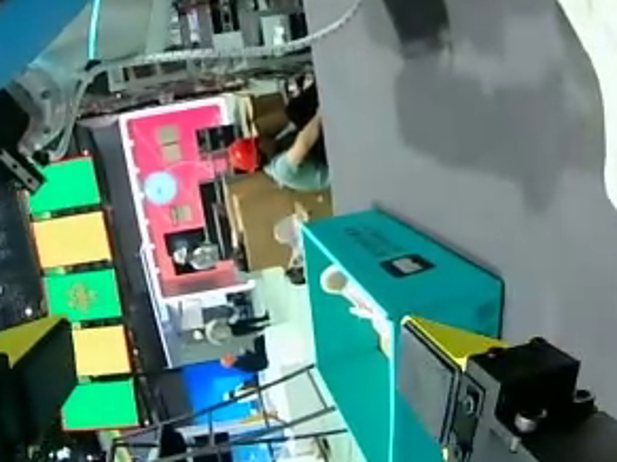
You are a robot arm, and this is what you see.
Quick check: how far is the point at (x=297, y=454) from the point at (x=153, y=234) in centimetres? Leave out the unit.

332

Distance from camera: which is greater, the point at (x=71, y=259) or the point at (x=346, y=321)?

point at (x=71, y=259)

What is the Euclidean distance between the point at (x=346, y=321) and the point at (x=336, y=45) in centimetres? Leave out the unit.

52

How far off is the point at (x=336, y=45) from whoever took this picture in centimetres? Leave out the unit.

80

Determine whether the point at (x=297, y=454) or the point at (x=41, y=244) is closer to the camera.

point at (x=297, y=454)

